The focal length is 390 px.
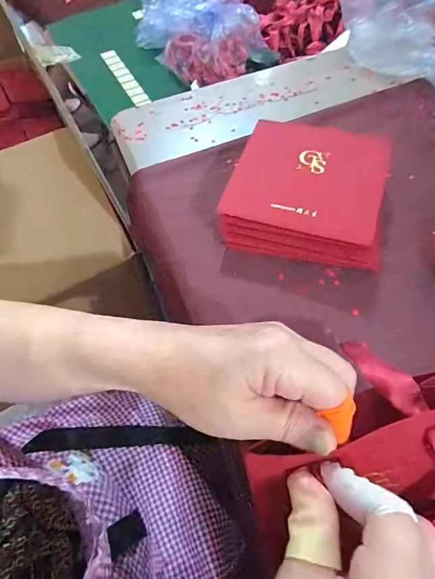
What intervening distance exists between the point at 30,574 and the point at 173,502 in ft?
0.70

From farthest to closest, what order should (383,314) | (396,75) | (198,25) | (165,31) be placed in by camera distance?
(165,31) → (198,25) → (396,75) → (383,314)

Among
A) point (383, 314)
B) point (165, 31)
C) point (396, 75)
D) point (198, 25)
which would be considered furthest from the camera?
point (165, 31)

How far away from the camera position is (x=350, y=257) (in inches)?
13.67

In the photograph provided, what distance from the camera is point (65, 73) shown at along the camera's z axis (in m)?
1.09

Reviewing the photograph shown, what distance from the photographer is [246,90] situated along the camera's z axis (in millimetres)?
510

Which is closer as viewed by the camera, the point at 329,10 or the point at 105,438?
the point at 105,438

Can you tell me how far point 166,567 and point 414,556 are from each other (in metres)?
0.34

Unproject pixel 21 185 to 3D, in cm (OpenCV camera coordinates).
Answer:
(-25.4, -13.5, 50.3)

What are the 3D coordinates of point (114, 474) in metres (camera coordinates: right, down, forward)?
(-0.115, 0.207, 0.435)

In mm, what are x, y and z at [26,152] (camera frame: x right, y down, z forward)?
(-234, -168, 476)

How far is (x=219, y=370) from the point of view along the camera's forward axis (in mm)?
192

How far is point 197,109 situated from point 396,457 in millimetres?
454

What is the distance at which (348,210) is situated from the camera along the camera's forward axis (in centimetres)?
35.0

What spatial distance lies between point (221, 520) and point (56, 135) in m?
0.50

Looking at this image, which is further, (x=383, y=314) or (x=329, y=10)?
(x=329, y=10)

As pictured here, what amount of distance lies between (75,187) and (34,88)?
424mm

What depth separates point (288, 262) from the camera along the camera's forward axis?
367 millimetres

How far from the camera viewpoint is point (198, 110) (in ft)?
1.65

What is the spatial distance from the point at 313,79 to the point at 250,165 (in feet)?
0.74

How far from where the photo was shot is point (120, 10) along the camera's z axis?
1149mm

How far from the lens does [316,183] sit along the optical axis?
0.37 m
